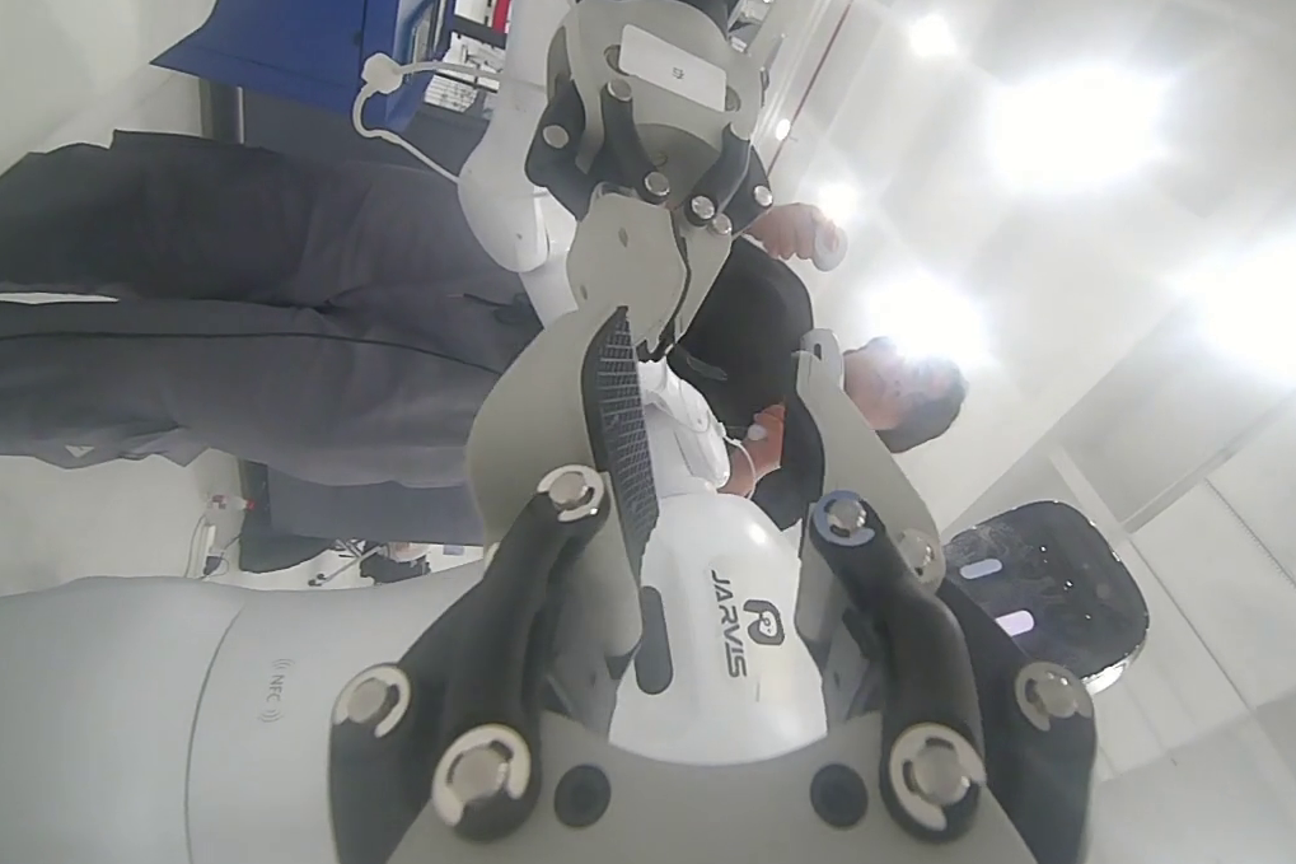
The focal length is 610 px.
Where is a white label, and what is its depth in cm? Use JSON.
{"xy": [649, 59], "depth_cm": 20.3}
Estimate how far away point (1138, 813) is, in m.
4.40
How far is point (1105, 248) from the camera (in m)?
5.18
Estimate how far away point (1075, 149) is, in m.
5.46
